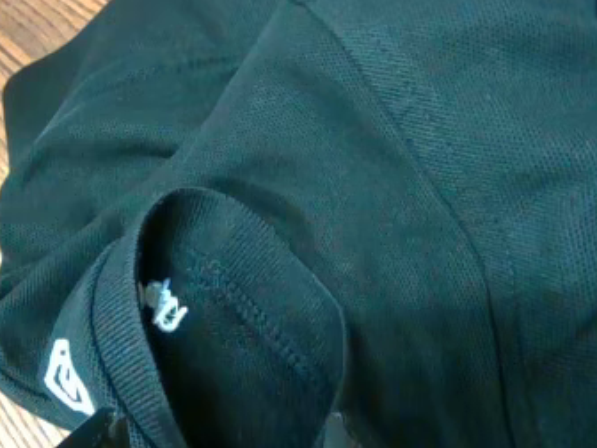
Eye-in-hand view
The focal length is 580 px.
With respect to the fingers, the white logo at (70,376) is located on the left.
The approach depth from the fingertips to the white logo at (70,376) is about 0.033 meters.
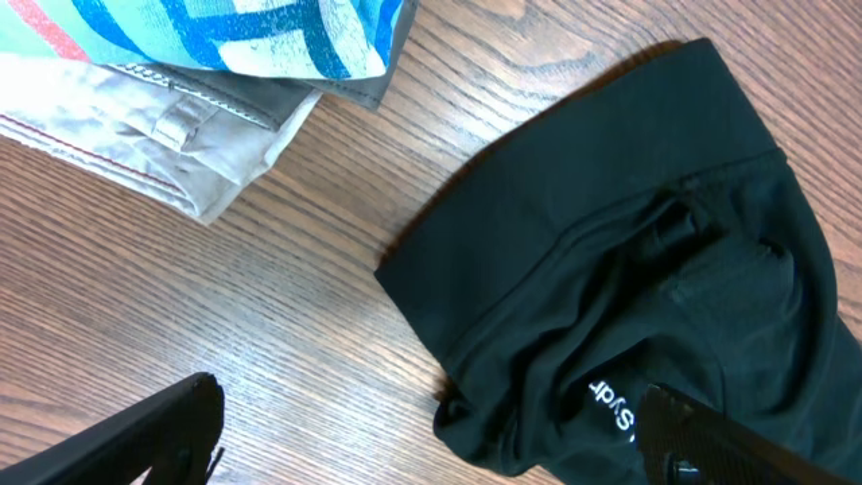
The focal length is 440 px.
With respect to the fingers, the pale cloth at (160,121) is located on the left.
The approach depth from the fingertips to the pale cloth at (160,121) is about 0.084 meters.
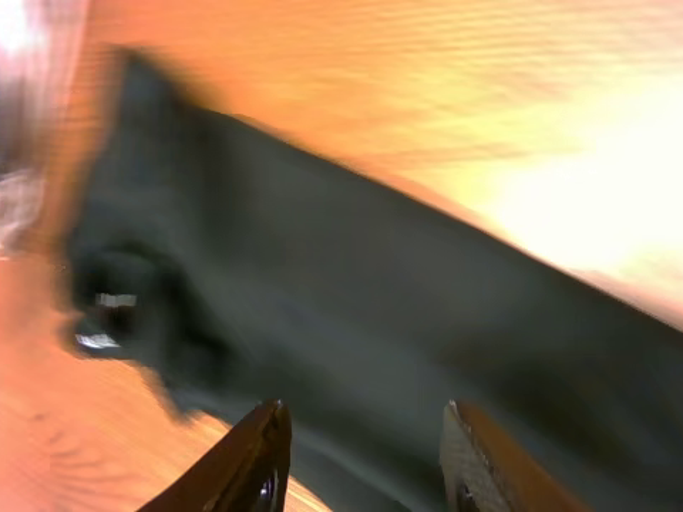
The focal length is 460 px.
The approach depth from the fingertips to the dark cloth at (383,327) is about 0.127 meters.
